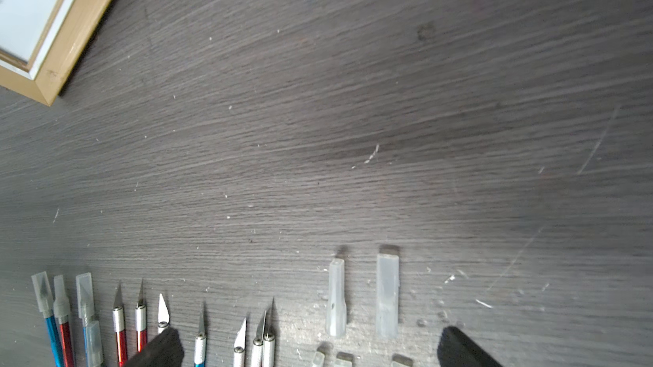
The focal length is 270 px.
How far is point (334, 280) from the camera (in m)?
0.156
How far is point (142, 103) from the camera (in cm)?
22.1
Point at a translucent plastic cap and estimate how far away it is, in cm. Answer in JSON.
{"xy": [42, 289], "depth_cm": 30.2}
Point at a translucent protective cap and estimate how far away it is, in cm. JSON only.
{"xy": [337, 307], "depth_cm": 15.5}
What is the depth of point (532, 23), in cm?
11.6
